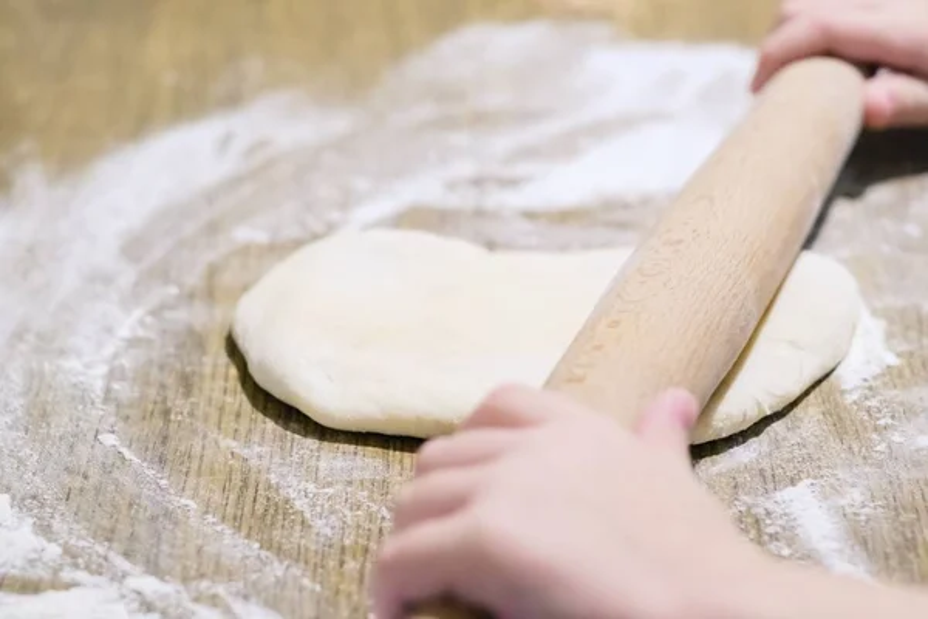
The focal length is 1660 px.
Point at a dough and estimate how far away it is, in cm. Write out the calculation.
Position in the image: (489, 331)
Edges: (234, 327), (851, 336)
Size in pixels = √((851 − 234)² + (336 − 327)²) = 617 px
Physical size ≈ 22.0 cm
Depth = focal length × physical size / size in pixels = 1660 × 22.0 / 617 = 59.2 cm
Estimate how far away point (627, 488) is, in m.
0.453
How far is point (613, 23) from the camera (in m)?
0.815
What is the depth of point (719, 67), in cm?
78.0
